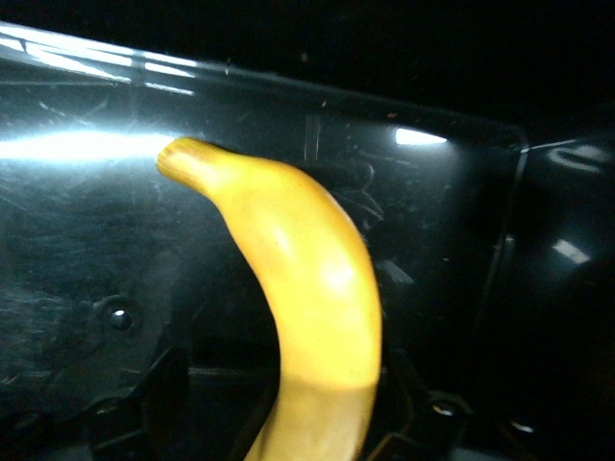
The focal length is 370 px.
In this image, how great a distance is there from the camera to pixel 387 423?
0.531ft

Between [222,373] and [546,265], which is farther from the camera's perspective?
[222,373]

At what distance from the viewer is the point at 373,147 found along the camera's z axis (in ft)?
0.472

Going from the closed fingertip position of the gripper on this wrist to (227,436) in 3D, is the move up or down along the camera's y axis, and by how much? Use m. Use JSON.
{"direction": "down", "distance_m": 0.028}

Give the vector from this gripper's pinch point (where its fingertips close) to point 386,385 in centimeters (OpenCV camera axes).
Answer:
(4.2, 0.1, -0.8)

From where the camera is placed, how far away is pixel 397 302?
15.4 cm

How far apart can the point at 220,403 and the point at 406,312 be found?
3.54 inches

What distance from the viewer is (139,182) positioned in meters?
0.147

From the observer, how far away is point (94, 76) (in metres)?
0.141

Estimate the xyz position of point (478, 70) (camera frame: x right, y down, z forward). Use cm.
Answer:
(4.8, -4.7, 10.5)

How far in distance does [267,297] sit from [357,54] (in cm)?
8.1

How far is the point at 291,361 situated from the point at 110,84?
123mm

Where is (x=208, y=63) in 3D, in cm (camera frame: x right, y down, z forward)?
(-3.8, -6.4, 13.9)

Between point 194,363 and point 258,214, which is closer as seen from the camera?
point 258,214

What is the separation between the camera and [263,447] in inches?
5.00

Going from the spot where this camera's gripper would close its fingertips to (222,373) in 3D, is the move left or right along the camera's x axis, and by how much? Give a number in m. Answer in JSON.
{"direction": "left", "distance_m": 0.028}

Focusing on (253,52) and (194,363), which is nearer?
(253,52)

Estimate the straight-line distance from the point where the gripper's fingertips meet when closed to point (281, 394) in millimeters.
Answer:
41

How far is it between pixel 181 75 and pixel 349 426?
0.138m

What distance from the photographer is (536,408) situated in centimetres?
13.1

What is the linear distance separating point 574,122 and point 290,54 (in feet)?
0.315

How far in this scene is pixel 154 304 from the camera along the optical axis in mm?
155

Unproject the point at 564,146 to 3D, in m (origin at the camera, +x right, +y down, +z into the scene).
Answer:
(0.090, -0.031, 0.130)

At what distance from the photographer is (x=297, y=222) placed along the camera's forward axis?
11.6cm

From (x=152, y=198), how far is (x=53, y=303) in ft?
0.207
